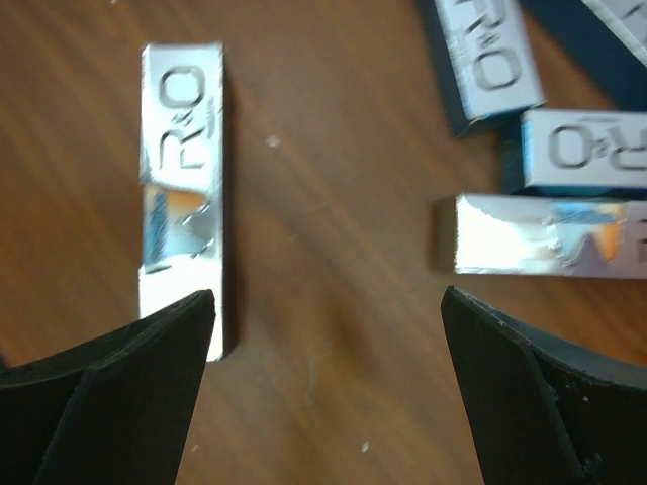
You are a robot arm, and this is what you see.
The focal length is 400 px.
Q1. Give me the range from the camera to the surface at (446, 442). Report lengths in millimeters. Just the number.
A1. 262

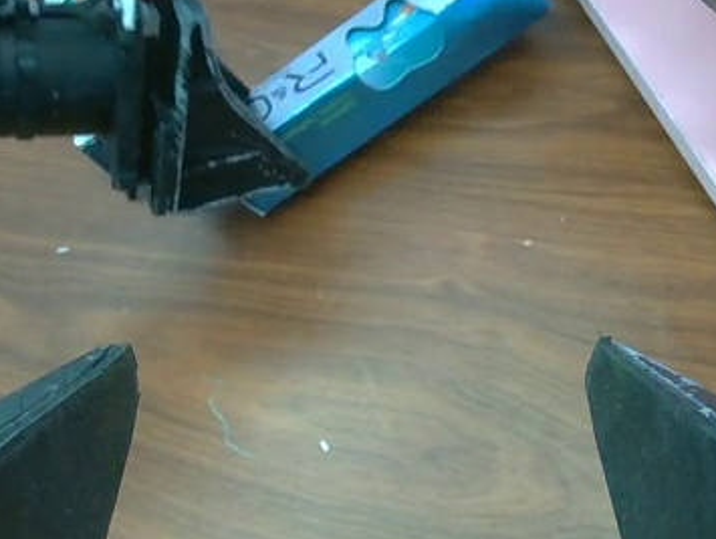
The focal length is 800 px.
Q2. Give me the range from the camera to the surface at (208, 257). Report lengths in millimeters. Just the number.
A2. 447

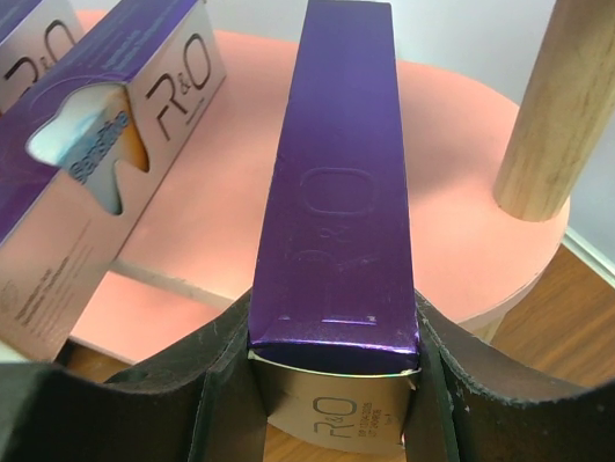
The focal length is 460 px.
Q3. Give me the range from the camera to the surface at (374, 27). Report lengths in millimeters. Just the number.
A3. 192

